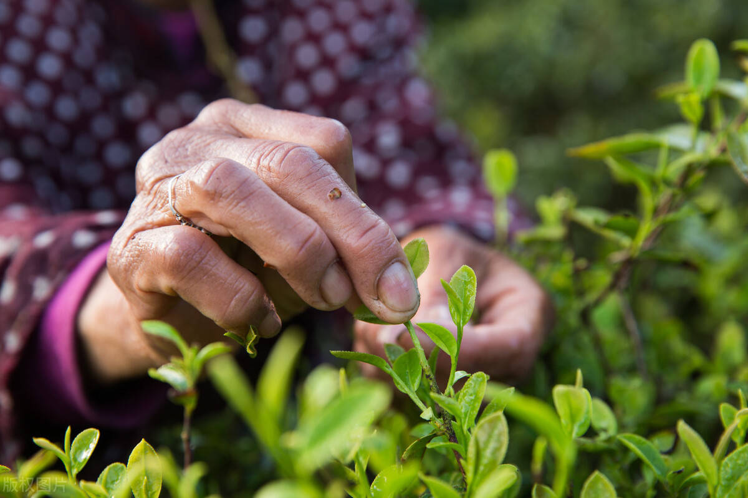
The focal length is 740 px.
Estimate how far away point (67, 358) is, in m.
0.321
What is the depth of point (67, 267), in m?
0.342
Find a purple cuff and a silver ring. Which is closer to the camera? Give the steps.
Purple cuff: pixel (67, 364), depth ≈ 32.2 cm
Silver ring: pixel (177, 213), depth ≈ 23.6 cm
Compare the depths: 23.6 < 32.2
Closer: silver ring
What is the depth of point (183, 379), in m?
0.201
